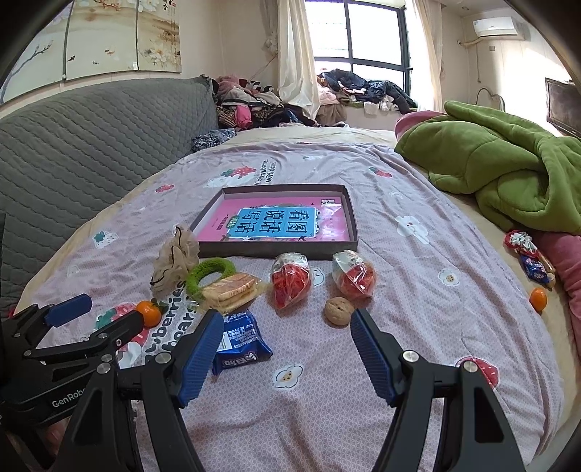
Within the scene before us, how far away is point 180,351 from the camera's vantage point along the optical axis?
76 mm

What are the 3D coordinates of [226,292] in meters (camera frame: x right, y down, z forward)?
(-0.073, 0.045, 0.253)

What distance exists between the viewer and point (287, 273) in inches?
10.15

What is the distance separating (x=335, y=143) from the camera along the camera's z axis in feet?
3.127

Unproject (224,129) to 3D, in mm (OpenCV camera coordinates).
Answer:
(-566, -1106, 1697)

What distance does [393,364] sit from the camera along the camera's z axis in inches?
2.70

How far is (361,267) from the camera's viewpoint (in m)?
0.264

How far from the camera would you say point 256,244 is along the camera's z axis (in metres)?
0.331

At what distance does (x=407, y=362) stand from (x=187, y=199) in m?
0.622

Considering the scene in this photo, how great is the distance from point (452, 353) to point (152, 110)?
163.5 centimetres

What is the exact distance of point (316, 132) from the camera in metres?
1.349

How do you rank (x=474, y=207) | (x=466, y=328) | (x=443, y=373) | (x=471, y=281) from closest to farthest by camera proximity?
(x=443, y=373) < (x=466, y=328) < (x=471, y=281) < (x=474, y=207)

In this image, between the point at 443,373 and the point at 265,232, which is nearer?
the point at 443,373

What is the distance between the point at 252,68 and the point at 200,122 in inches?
46.14

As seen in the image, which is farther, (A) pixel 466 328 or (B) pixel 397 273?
(B) pixel 397 273

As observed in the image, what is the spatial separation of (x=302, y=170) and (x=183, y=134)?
1.184 meters

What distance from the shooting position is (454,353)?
18.4 cm

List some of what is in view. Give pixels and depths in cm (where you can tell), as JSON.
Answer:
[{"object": "green blanket", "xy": [508, 174]}, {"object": "walnut", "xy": [338, 309], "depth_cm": 24.6}, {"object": "shallow grey box", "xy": [276, 251]}, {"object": "biscuit pack", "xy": [232, 289], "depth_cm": 25.9}, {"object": "blue snack packet", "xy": [242, 343], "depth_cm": 20.3}, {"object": "green ring", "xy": [209, 272]}]
